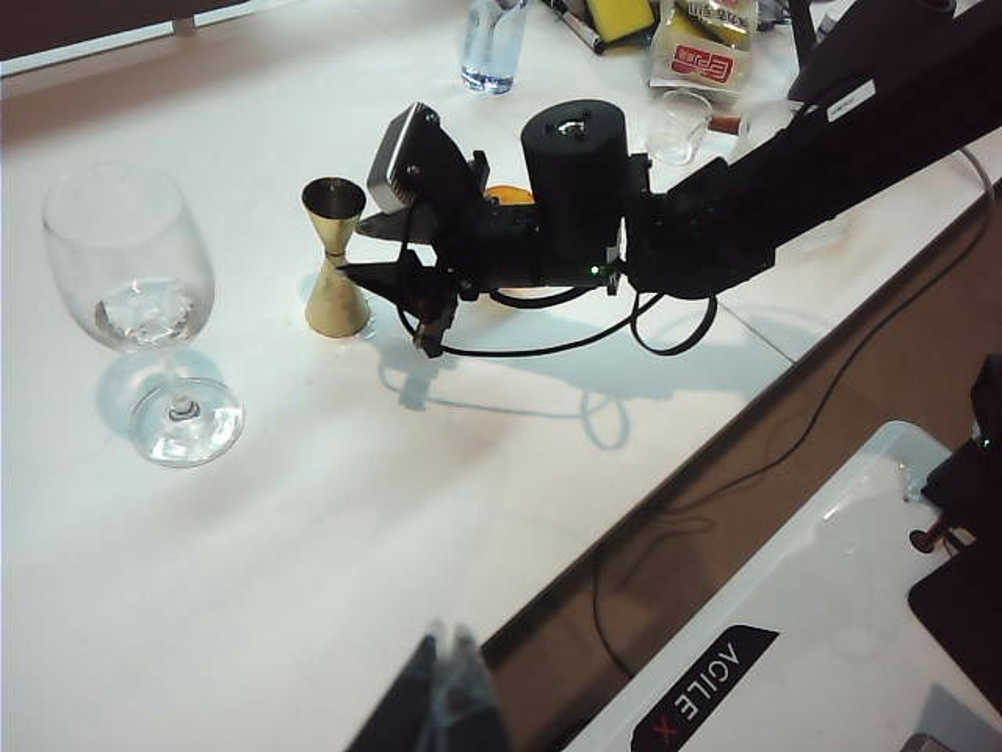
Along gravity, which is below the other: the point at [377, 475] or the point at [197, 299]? The point at [377, 475]
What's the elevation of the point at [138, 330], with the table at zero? ~5.7 inches
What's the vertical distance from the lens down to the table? ~18.6 inches
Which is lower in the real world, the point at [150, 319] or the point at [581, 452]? The point at [581, 452]
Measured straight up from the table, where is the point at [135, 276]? ~7.1 inches
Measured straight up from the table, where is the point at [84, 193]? ~7.6 inches
